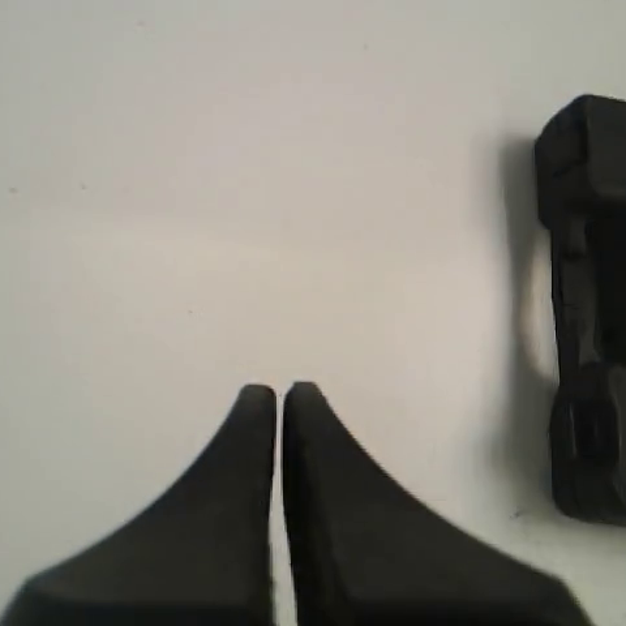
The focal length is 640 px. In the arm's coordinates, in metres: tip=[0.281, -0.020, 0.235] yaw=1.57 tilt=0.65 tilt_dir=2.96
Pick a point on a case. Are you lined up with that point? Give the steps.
Case: pixel (620, 313)
Going straight down, the gripper lands at: (217, 465)
Error right in the picture ≈ 0.237 m
Error up in the picture ≈ 0.090 m
Picture right, in the arm's axes = (cos(yaw), sin(yaw)) = (cos(1.57), sin(1.57)) = (0.001, 1.000)
Picture up, in the arm's axes = (-sin(yaw), cos(yaw)) = (-1.000, 0.001)
Move = error right × picture right + error up × picture up = 0.237 × (0.001, 1.000) + 0.090 × (-1.000, 0.001) = (-0.090, 0.237) m
New position = tip + move = (0.281, -0.020) + (-0.090, 0.237) = (0.191, 0.217) m
Length of the move = √((-0.090)² + 0.237²) = 0.254 m
Lined up (within 0.02 m)? 0.254 ≥ 0.02, so no
